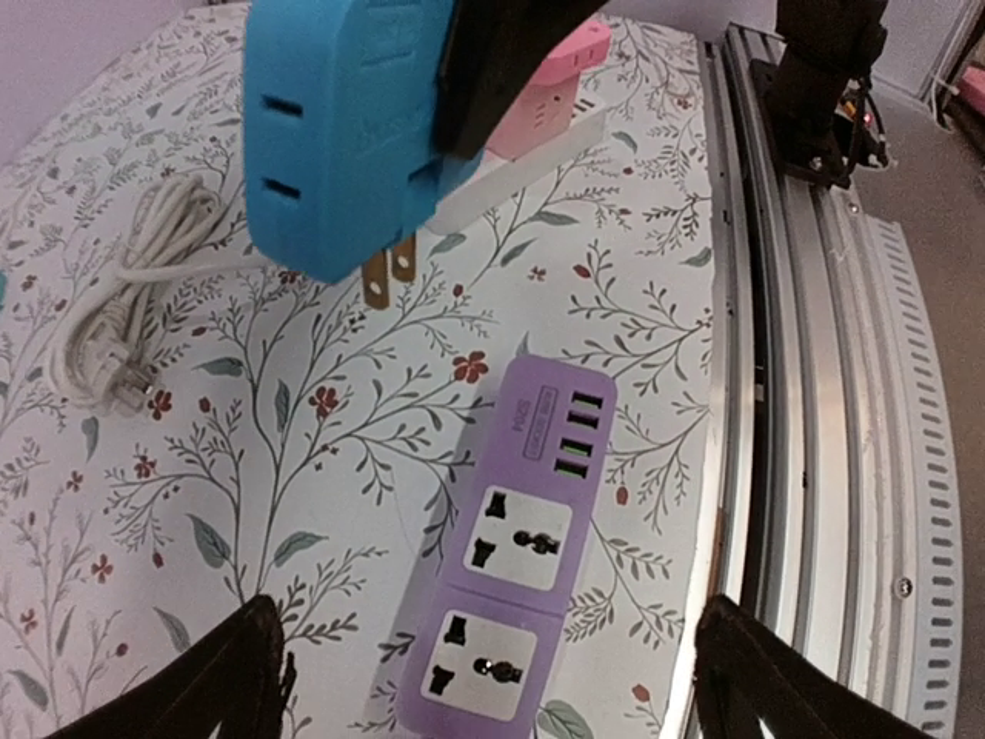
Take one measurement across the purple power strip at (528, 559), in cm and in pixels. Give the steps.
True size ≈ 4.7 cm
Edges: (453, 535), (576, 575)
Size in the image = sqrt((576 - 453)^2 + (575 - 535)^2) = 129 px
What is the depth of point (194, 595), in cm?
19.6
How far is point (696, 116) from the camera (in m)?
0.38
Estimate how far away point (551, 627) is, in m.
0.17
